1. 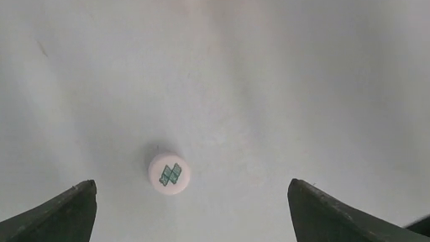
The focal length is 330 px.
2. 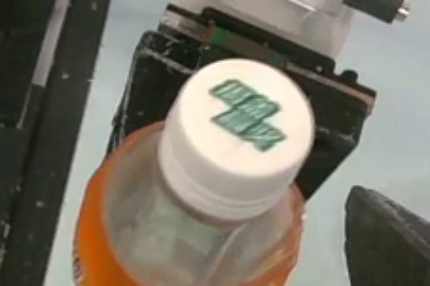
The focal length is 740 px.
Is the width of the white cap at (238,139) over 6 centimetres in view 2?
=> No
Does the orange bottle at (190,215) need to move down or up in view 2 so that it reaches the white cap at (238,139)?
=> up
